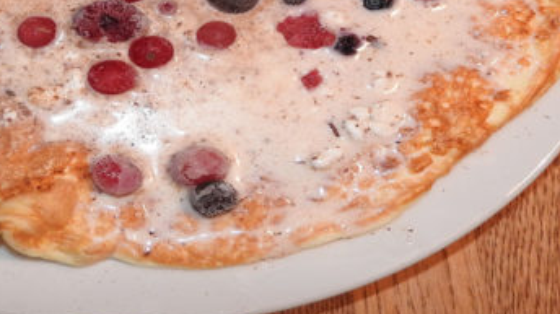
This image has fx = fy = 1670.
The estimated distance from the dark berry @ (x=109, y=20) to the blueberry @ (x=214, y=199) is 62 millimetres.
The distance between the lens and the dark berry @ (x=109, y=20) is 466 millimetres.
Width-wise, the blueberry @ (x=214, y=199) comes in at 12 millimetres.
